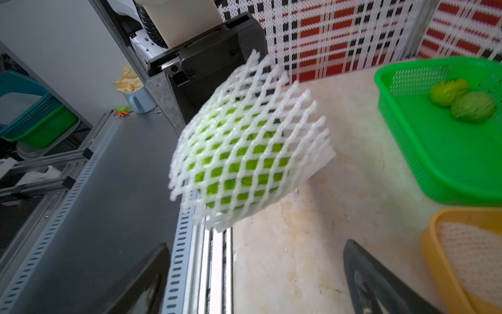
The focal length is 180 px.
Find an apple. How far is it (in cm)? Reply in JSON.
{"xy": [236, 166], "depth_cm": 9.2}
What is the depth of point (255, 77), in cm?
10.2
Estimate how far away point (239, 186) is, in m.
0.093
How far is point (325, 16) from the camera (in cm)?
60.2
